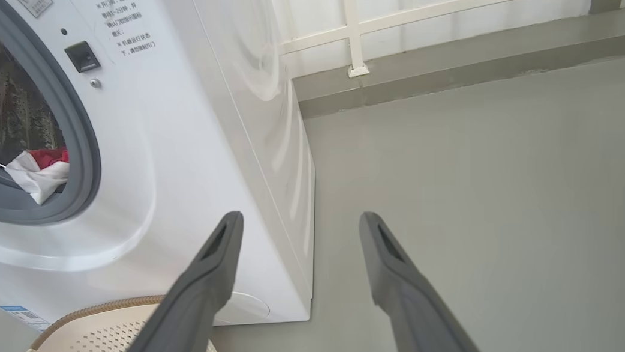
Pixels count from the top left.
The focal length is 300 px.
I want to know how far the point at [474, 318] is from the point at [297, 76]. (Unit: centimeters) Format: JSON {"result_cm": 109.2}
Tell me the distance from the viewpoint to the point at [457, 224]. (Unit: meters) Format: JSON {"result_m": 0.612}
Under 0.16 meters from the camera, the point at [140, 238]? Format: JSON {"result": false}
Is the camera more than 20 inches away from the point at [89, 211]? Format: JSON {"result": false}
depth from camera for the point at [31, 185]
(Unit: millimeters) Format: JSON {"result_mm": 381}
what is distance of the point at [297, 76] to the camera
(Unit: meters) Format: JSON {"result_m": 1.279}
